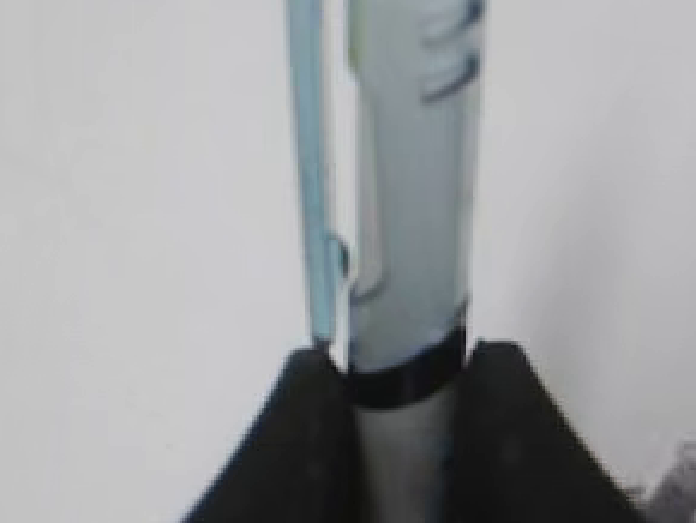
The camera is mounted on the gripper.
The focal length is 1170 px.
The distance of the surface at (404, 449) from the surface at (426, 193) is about 0.028 m.
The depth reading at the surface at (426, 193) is 0.106 m.
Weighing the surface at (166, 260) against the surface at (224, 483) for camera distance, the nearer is the surface at (224, 483).
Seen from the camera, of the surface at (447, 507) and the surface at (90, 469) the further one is the surface at (90, 469).
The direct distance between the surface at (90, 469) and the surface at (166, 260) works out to 0.046 m.
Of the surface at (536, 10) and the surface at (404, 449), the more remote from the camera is the surface at (536, 10).
